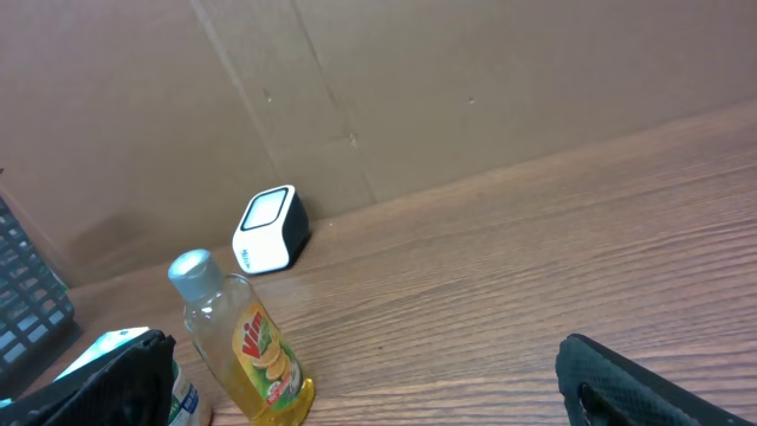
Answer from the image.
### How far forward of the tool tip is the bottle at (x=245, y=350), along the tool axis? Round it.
Looks like 0.14 metres.

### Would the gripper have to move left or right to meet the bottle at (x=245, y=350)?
Left, judging by the image.

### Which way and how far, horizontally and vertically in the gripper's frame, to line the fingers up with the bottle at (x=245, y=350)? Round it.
Shift 0.10 metres to the left and 0.14 metres down.

